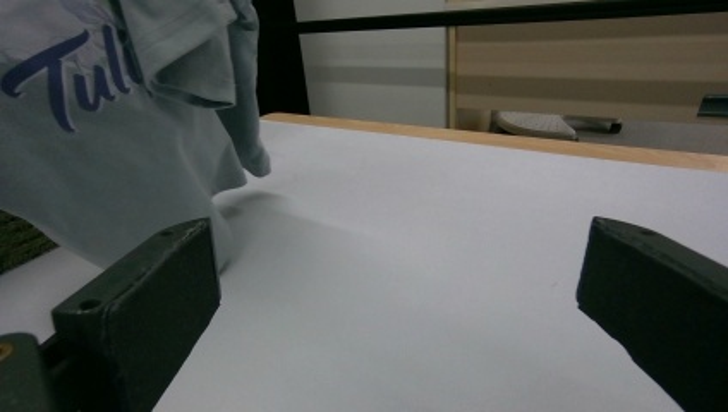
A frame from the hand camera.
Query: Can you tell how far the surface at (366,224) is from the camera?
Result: about 13 inches
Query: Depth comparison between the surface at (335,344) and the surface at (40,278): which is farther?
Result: the surface at (40,278)
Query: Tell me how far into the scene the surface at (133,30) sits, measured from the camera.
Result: about 8 inches
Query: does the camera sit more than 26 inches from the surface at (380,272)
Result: no
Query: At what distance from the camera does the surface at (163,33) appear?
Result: about 9 inches
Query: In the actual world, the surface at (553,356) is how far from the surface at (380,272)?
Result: about 5 inches
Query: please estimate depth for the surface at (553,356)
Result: about 8 inches
